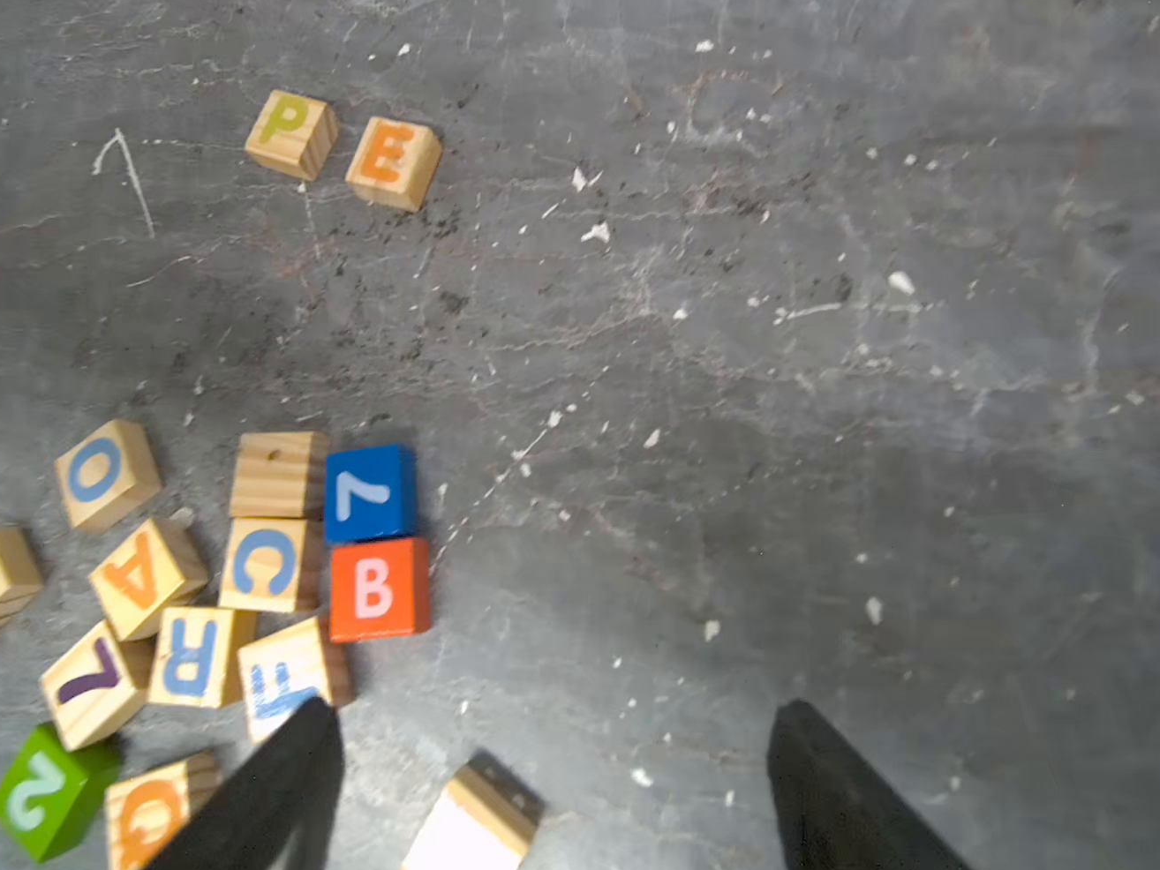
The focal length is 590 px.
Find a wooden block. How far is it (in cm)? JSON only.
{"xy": [392, 171], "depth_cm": 24.4}
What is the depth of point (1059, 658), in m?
0.174
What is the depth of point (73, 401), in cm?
26.2
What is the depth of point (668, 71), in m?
0.249
